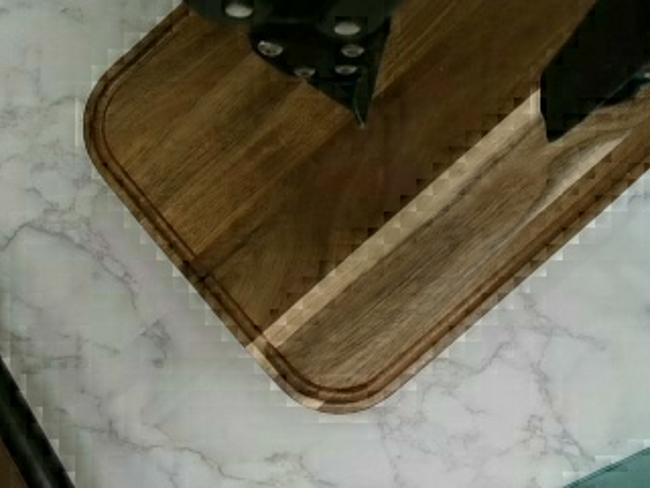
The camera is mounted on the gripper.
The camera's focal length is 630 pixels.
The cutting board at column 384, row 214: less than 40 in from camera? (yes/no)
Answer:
yes
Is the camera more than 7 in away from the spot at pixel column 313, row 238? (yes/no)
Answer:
yes
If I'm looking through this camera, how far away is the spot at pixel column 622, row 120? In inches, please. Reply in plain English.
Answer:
From the lens, the spot at pixel column 622, row 120 is about 16.9 in away.
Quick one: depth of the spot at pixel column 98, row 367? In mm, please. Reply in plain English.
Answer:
Relative to the camera, the spot at pixel column 98, row 367 sits at a depth of 458 mm.
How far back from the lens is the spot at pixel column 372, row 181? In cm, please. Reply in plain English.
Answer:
In this image, the depth of the spot at pixel column 372, row 181 is roughly 44.1 cm.
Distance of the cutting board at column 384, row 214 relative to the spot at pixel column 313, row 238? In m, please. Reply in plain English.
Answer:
The spot at pixel column 313, row 238 and the cutting board at column 384, row 214 sit about 0.053 m from each other.
